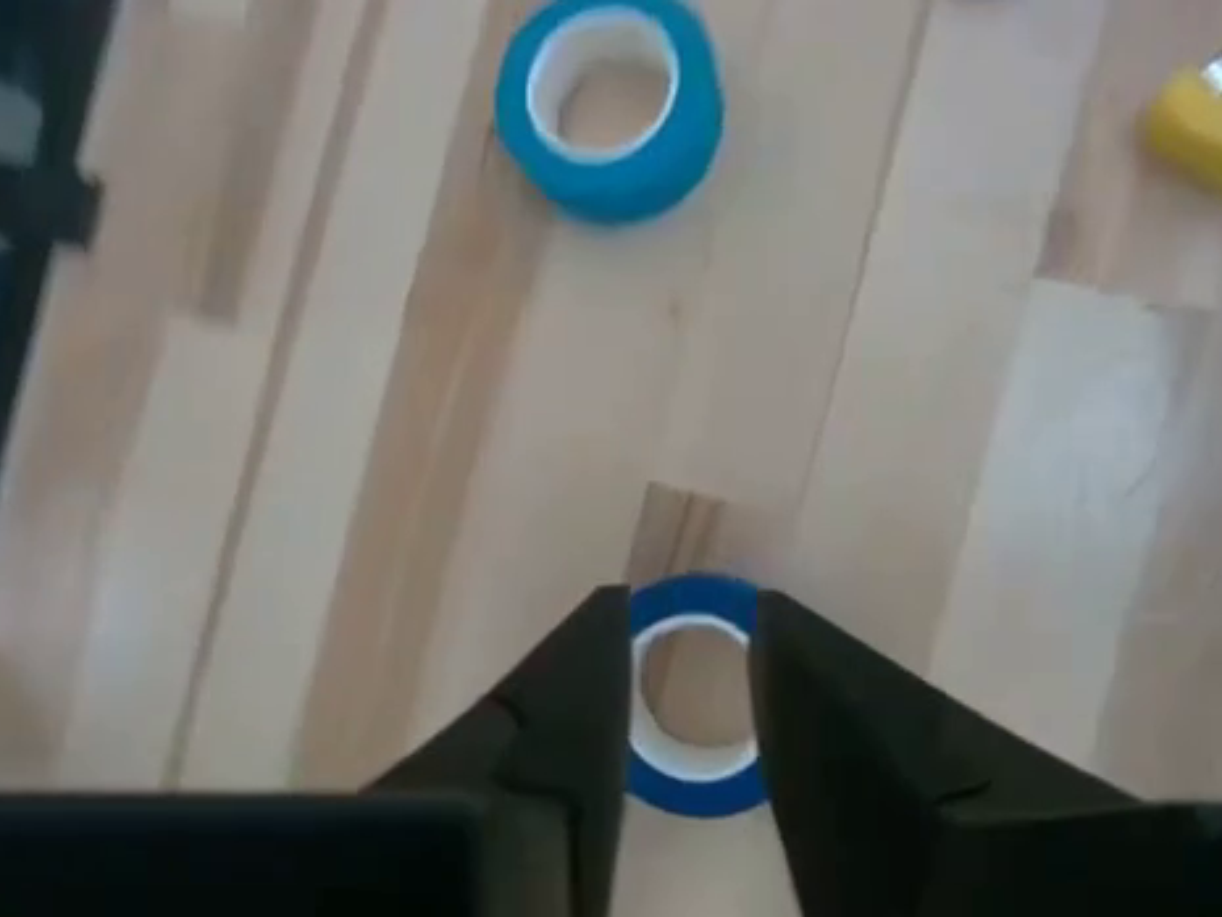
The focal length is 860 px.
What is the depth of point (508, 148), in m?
0.239
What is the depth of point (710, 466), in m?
0.244
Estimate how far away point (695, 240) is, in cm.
24.9
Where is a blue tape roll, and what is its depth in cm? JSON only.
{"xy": [624, 182], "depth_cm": 23.2}
